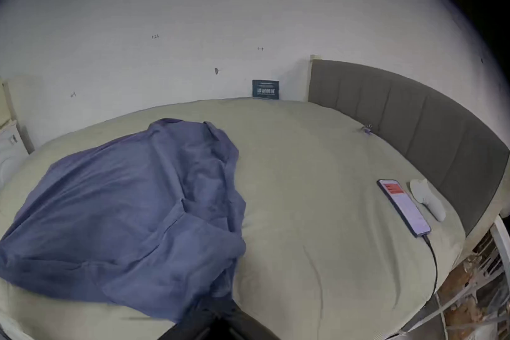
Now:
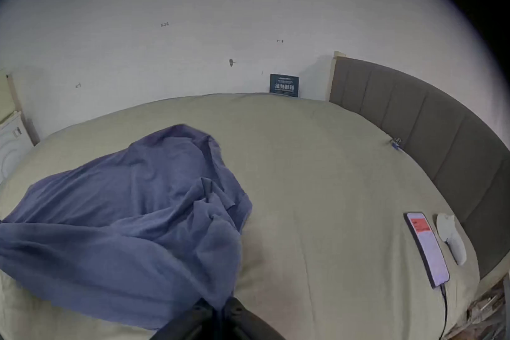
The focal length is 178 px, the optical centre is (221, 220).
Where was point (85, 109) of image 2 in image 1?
[79, 119]
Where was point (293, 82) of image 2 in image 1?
[273, 86]
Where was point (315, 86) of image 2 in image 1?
[294, 88]
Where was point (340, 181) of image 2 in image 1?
[316, 158]
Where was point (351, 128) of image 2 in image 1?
[327, 120]
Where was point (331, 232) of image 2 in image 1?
[310, 192]
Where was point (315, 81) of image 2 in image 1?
[295, 83]
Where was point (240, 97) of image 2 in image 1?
[226, 102]
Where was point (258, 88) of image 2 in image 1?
[242, 93]
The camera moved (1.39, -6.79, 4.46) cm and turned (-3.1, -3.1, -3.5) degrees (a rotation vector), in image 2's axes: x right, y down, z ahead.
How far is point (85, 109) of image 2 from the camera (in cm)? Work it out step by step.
In image 1: (79, 119)
Lens distortion: too large to triangulate
Estimated depth ≈ 81.8 cm
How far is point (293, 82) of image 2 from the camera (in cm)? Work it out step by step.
In image 1: (273, 86)
Lens distortion: too large to triangulate
Estimated depth ≈ 79.4 cm
